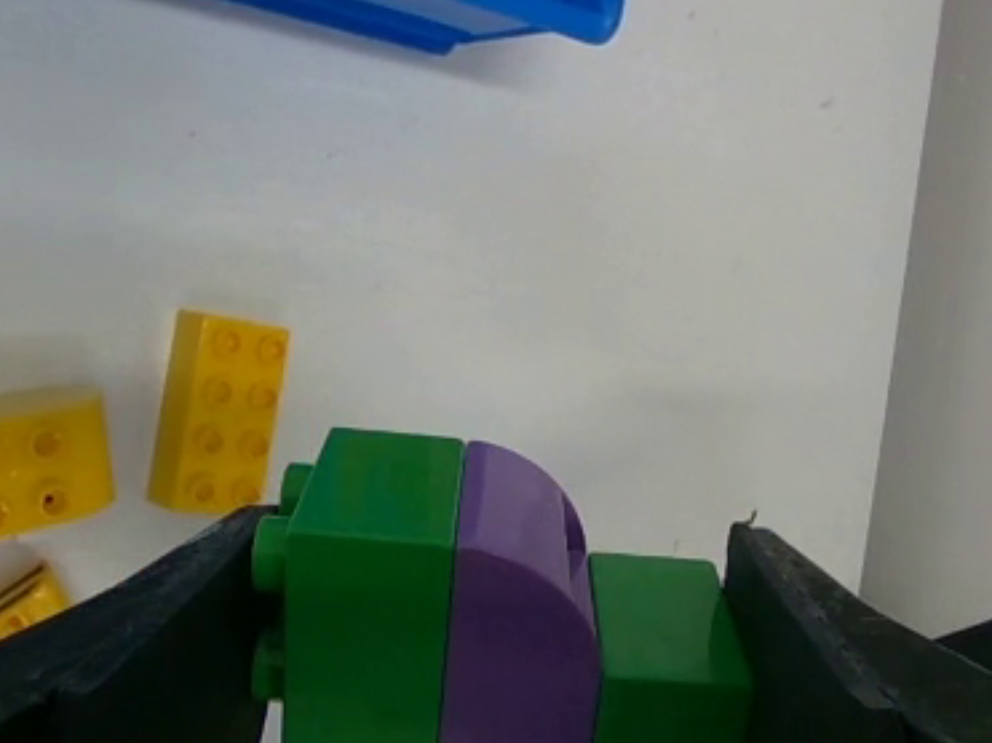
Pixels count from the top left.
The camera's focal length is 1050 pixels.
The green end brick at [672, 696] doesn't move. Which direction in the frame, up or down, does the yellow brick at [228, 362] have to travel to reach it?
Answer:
down
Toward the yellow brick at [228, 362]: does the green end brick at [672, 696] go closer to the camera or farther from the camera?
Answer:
farther
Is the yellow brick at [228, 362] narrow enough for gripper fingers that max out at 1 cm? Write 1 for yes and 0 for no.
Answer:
0
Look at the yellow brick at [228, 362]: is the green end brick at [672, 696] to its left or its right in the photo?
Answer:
right
